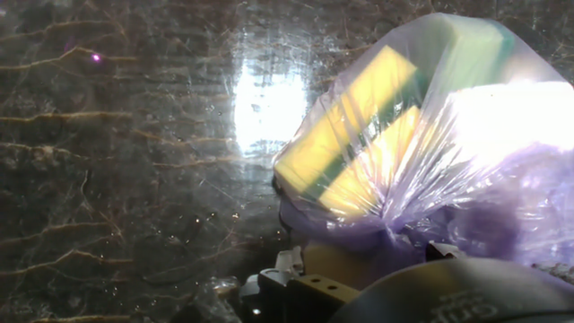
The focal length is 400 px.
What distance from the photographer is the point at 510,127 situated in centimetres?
19.5

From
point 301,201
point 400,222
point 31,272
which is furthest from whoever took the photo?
point 31,272

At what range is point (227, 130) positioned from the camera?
0.304m

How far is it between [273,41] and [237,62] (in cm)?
3.1

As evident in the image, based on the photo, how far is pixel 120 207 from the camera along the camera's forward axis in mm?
297

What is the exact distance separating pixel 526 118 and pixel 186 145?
8.59 inches

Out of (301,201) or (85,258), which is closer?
(301,201)

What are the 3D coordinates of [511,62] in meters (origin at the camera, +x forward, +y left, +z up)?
(0.214, -0.115, 0.053)

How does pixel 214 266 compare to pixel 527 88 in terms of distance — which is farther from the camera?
pixel 214 266

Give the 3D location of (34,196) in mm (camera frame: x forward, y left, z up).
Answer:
(293, 186, -24)

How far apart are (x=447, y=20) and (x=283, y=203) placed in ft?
0.534

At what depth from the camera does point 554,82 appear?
0.207 m

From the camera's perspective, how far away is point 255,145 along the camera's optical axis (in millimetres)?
305

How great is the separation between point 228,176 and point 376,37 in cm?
15.5

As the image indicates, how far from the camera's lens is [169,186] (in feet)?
0.986

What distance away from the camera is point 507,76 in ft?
0.690

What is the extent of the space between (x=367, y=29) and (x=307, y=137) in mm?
127

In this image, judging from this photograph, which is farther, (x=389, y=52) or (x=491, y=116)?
(x=389, y=52)

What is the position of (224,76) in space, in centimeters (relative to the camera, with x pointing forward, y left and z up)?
(30.5, 5.1, 6.5)

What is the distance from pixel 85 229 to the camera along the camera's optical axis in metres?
0.295

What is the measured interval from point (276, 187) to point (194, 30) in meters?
0.132

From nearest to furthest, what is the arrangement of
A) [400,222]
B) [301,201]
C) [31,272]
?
[400,222], [301,201], [31,272]

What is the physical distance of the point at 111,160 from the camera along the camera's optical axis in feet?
0.976
